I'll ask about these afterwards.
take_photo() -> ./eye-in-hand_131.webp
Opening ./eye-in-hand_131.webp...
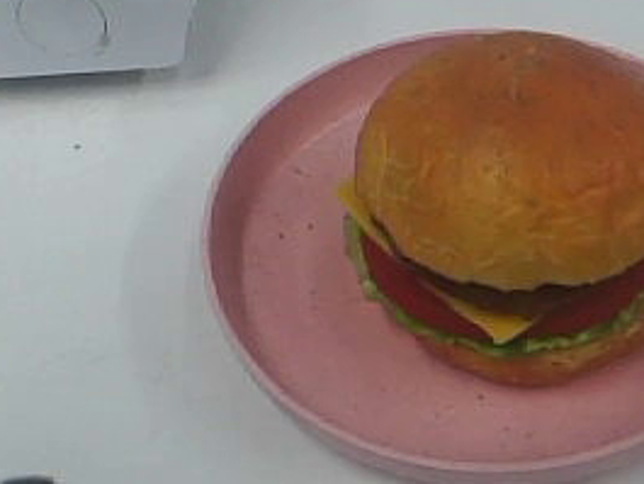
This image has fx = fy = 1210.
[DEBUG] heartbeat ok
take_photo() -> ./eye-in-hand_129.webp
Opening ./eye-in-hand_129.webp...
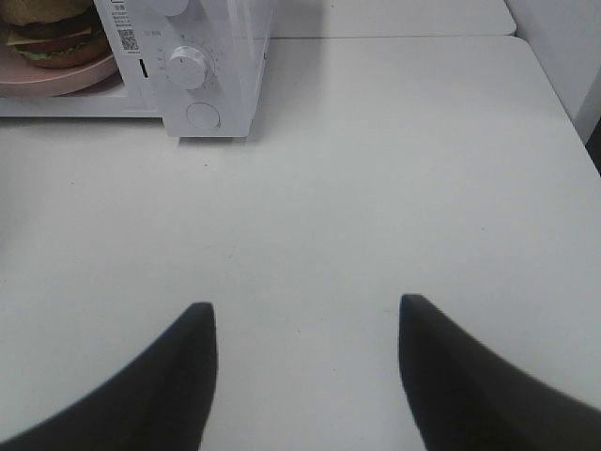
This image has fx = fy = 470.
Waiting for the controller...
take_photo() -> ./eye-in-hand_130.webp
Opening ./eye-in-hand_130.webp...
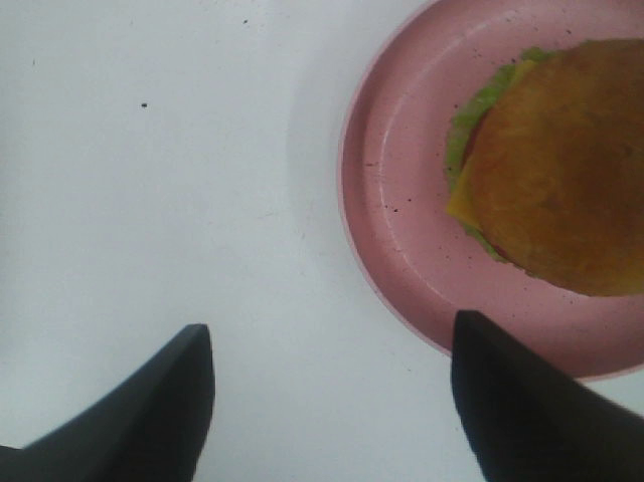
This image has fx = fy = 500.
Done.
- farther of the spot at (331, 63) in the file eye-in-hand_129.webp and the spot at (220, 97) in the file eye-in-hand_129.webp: the spot at (331, 63) in the file eye-in-hand_129.webp
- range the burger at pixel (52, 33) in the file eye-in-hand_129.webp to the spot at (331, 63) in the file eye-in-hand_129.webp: 33.9 centimetres
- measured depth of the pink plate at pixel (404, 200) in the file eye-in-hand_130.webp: 28.7 centimetres
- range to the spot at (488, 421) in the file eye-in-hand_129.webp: 7.0 centimetres
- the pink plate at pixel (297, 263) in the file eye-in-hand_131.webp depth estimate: 45.3 centimetres
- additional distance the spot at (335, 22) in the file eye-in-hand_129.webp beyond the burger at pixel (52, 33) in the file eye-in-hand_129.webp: 23.8 centimetres
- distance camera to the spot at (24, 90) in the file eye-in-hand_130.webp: 33.0 centimetres
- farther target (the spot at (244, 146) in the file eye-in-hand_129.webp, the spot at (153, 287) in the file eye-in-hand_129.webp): the spot at (244, 146) in the file eye-in-hand_129.webp
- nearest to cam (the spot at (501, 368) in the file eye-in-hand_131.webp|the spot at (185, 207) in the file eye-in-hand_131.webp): the spot at (501, 368) in the file eye-in-hand_131.webp
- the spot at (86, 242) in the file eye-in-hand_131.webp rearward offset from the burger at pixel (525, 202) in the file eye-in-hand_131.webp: 14.2 centimetres
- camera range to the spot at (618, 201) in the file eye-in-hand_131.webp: 34.5 centimetres
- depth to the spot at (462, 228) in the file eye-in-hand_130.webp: 28.2 centimetres
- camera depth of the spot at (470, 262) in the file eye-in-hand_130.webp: 28.2 centimetres
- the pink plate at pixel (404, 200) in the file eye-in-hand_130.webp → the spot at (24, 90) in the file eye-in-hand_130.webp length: 25.5 centimetres
